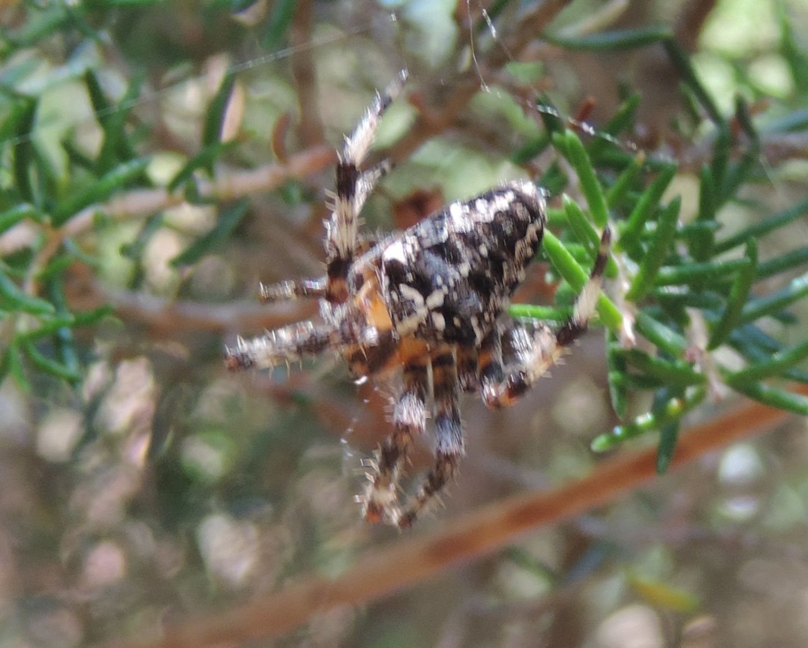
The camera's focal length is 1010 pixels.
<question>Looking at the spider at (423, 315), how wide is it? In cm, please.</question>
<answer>I'd estimate 2.0cm.</answer>
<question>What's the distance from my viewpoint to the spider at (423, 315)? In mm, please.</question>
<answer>It's 61mm away.</answer>
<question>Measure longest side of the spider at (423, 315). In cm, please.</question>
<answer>Roughly 2.8cm.</answer>
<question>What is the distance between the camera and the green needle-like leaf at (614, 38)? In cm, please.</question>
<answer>The depth is 5.6cm.</answer>
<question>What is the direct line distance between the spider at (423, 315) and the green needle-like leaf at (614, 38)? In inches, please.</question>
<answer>It's about 0.8in.</answer>
